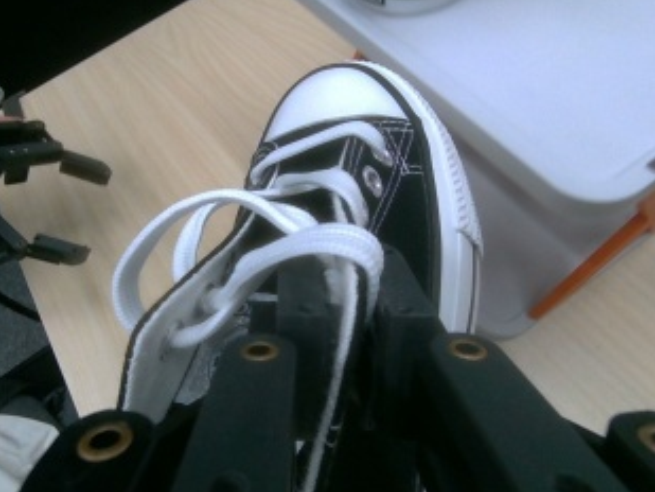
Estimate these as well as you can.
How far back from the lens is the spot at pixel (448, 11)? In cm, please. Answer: 22.0 centimetres.
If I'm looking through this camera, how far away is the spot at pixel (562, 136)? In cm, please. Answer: 18.3 centimetres.
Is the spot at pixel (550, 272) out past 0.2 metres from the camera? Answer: Yes.
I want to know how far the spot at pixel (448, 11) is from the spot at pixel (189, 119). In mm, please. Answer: 298 millimetres.
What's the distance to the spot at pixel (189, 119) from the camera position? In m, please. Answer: 0.446 metres.
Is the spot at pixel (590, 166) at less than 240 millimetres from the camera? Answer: Yes.
